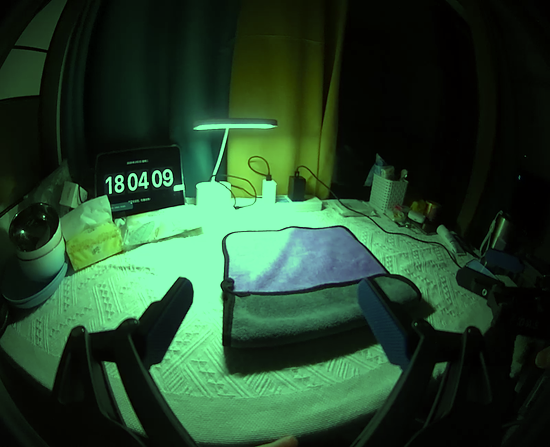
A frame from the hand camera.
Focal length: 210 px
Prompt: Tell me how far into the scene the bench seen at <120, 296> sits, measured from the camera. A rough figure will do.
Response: 25 cm

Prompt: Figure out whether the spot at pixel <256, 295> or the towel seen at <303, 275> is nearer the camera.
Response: the spot at pixel <256, 295>

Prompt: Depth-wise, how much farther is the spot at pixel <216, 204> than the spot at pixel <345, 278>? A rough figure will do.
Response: 19 cm

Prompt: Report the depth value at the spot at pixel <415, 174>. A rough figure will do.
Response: 70 cm

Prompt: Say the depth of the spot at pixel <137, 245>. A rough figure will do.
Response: 37 cm

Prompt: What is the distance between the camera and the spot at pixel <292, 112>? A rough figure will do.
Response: 52 cm

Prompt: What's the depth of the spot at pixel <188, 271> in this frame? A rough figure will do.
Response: 33 cm

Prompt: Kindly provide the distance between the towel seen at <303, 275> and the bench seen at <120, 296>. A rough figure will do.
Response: 30 cm

